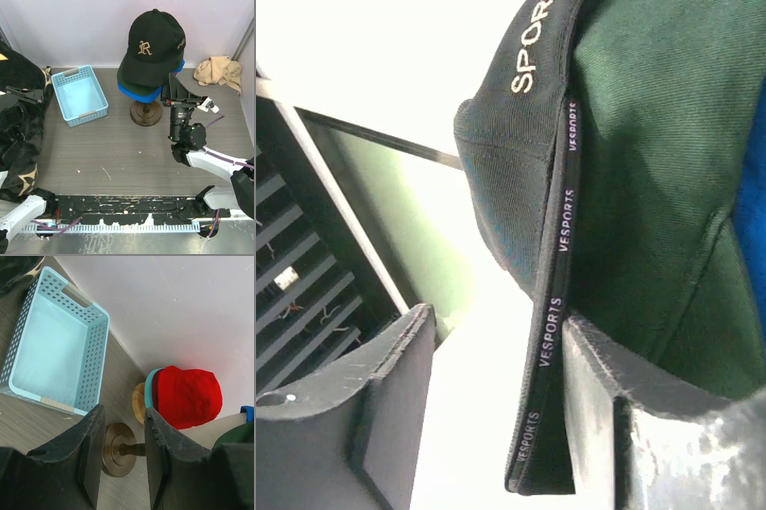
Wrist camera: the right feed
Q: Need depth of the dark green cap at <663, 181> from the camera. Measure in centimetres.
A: 14.5
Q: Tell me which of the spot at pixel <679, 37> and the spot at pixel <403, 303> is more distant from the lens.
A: spot at pixel <403, 303>
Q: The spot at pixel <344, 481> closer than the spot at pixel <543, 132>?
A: yes
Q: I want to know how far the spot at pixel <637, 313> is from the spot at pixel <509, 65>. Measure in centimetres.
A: 10.6
